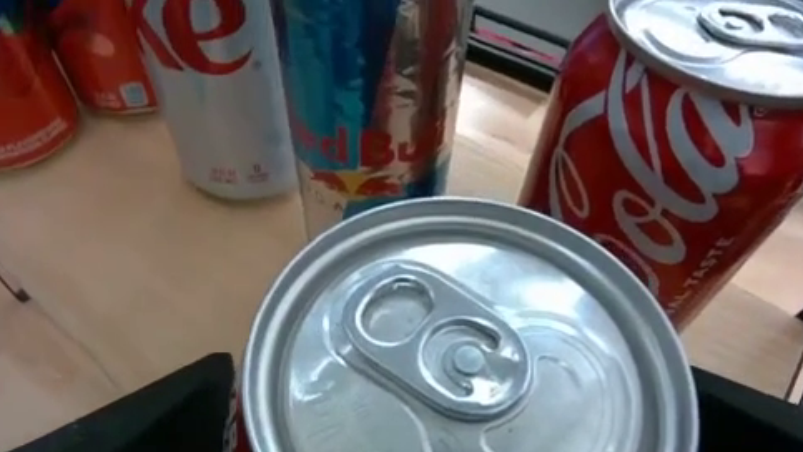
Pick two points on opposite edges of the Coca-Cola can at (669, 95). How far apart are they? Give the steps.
Physical span ≈ 6.0 cm
Edge pixels: (585, 28), (800, 199)
Span in pixels = √((800 - 585)² + (199 - 28)²) = 275 px
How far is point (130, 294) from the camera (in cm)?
21.7
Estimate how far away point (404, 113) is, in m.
0.139
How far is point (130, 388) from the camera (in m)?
0.195
